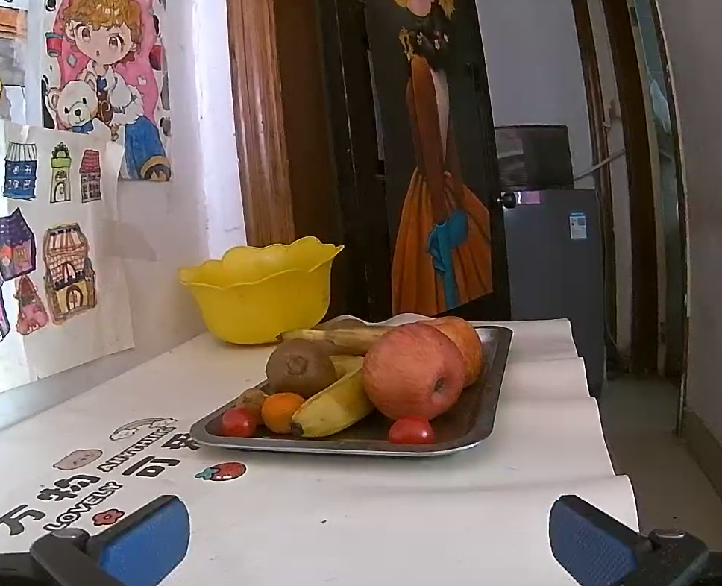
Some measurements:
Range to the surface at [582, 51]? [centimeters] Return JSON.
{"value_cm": 230.3}
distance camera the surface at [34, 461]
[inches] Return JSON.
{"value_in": 13.9}
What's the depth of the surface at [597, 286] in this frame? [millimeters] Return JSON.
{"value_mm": 1999}
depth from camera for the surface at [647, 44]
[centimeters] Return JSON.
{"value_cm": 208.2}
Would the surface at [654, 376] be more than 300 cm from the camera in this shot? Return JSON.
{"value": false}
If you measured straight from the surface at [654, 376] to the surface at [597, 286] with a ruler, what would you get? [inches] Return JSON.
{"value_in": 24.6}
